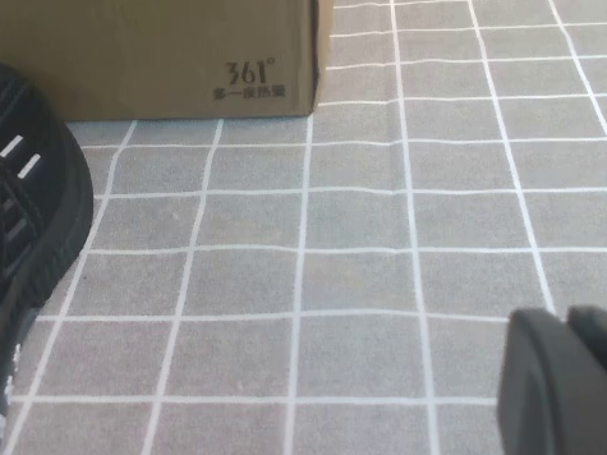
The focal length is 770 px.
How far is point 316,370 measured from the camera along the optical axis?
282 millimetres

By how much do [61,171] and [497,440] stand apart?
209mm

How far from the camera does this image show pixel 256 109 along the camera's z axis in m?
0.403

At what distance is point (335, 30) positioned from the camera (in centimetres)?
47.8

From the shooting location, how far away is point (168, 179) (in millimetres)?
371

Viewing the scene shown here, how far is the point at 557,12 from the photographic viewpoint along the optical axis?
0.480 m

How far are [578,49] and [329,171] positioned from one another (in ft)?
0.580

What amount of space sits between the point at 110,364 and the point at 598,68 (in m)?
0.306

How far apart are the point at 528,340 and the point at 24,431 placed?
21.1cm

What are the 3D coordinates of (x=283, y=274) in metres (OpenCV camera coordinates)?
(-0.008, 0.019, 0.319)

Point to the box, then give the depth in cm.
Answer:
(93, 8), 36.5 cm

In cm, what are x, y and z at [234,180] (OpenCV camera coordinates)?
(-3.3, -2.3, 36.9)

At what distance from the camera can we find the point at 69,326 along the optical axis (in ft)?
0.992

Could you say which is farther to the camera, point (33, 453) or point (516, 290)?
point (516, 290)

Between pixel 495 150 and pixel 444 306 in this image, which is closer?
pixel 444 306

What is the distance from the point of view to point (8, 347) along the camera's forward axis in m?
0.272

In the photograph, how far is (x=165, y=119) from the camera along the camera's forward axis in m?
0.411

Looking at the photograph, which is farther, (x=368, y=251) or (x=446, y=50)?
(x=446, y=50)
